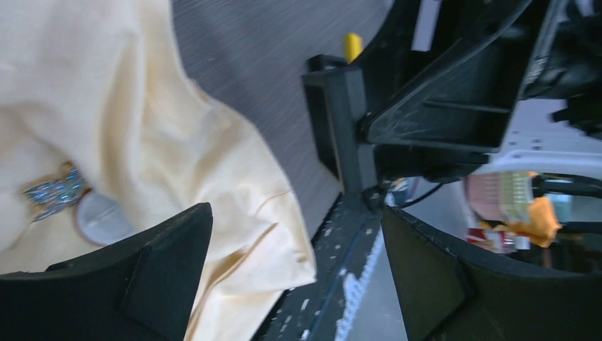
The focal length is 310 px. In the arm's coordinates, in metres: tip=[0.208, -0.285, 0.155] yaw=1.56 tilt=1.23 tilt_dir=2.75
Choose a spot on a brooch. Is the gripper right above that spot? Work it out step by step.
Brooch: at (53, 194)
Spot straight below the gripper: (173, 217)
Error right in the image ≈ -0.079 m
Error up in the image ≈ 0.010 m
Image right, in the arm's axes = (cos(yaw), sin(yaw)) = (cos(1.56), sin(1.56)) = (0.011, 1.000)
Image up, in the arm's axes = (-sin(yaw), cos(yaw)) = (-1.000, 0.011)
Move = error right × image right + error up × image up = -0.079 × (0.011, 1.000) + 0.010 × (-1.000, 0.011) = (-0.011, -0.079) m
Goal = tip + move = (0.208, -0.285) + (-0.011, -0.079) = (0.197, -0.364) m
Distance to move = √((-0.011)² + (-0.079)²) = 0.080 m
Lined up (within 0.02 m)? 0.080 ≥ 0.02, so no
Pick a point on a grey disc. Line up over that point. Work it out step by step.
Grey disc: at (99, 218)
Spot straight below the gripper: (173, 217)
Error right in the image ≈ -0.052 m
Error up in the image ≈ -0.003 m
Image right, in the arm's axes = (cos(yaw), sin(yaw)) = (cos(1.56), sin(1.56)) = (0.011, 1.000)
Image up, in the arm's axes = (-sin(yaw), cos(yaw)) = (-1.000, 0.011)
Move = error right × image right + error up × image up = -0.052 × (0.011, 1.000) + (-0.003) × (-1.000, 0.011) = (0.002, -0.052) m
Goal = tip + move = (0.208, -0.285) + (0.002, -0.052) = (0.210, -0.337) m
Distance to move = √(0.002² + (-0.052)²) = 0.052 m
Lined up before moving (within 0.02 m)? 0.052 ≥ 0.02, so no
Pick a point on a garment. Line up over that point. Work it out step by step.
Garment: at (106, 107)
Spot straight below the gripper: (173, 217)
Error right in the image ≈ -0.070 m
Error up in the image ≈ 0.050 m
Image right, in the arm's axes = (cos(yaw), sin(yaw)) = (cos(1.56), sin(1.56)) = (0.011, 1.000)
Image up, in the arm's axes = (-sin(yaw), cos(yaw)) = (-1.000, 0.011)
Move = error right × image right + error up × image up = -0.070 × (0.011, 1.000) + 0.050 × (-1.000, 0.011) = (-0.051, -0.069) m
Goal = tip + move = (0.208, -0.285) + (-0.051, -0.069) = (0.157, -0.354) m
Distance to move = √((-0.051)² + (-0.069)²) = 0.086 m
Lined up before moving (within 0.02 m)? 0.086 ≥ 0.02, so no
